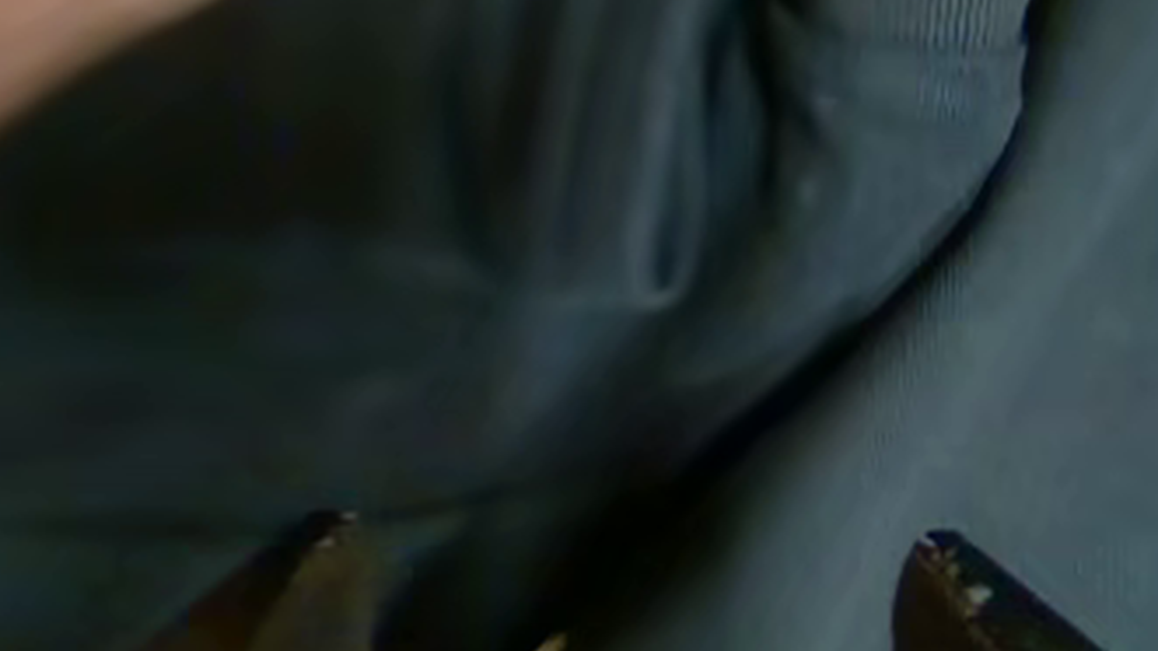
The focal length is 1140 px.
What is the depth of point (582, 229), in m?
0.171
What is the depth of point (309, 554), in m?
0.083
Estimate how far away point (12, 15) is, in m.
0.175
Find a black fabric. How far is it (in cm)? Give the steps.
Location: (393, 260)
Edges: (127, 51), (522, 645)
Size in pixels = √((522 − 127)² + (645 − 51)²) = 713 px
Actual size ≈ 11.2 cm
Depth = focal length × actual size / size in pixels = 1140 × 11.2 / 713 = 17.9 cm
